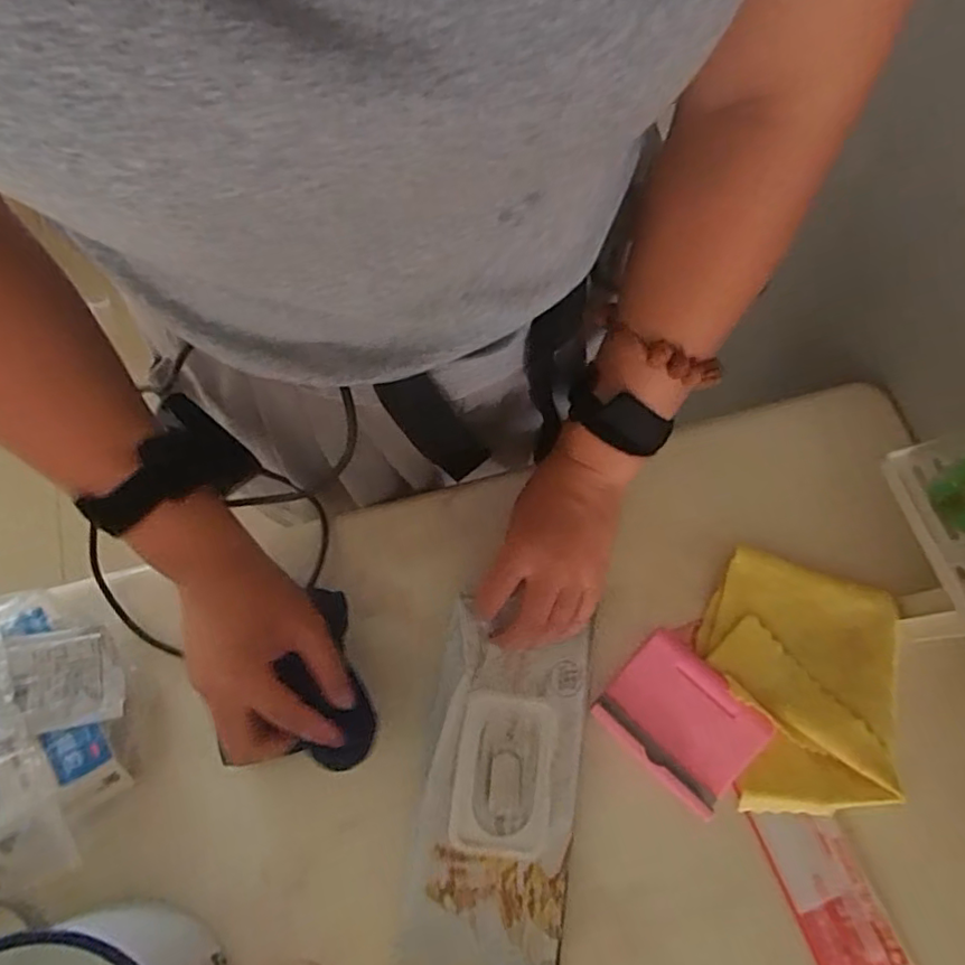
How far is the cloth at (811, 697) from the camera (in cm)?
45.2
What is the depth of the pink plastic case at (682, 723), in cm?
45.0
